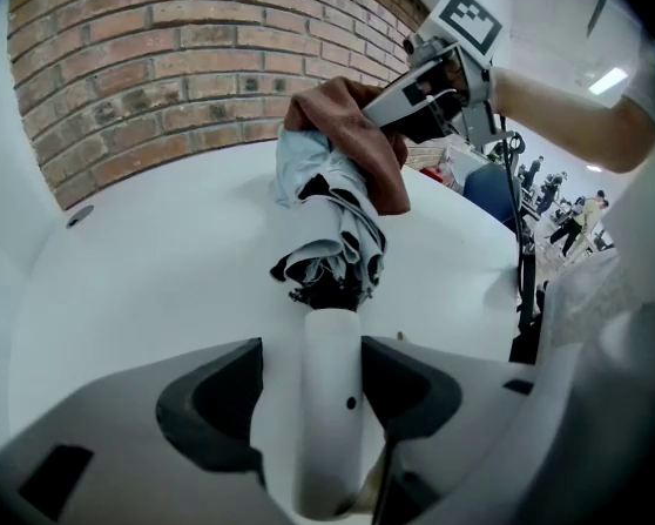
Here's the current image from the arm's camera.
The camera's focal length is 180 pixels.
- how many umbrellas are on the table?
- just one
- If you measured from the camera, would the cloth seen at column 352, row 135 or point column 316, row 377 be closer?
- Point column 316, row 377
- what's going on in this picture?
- a gripper holds the white handle of a folded light blue and black umbrella over a white table while another hand-held gripper holds a brown cloth against it, with a brick wall behind.
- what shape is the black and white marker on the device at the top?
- square
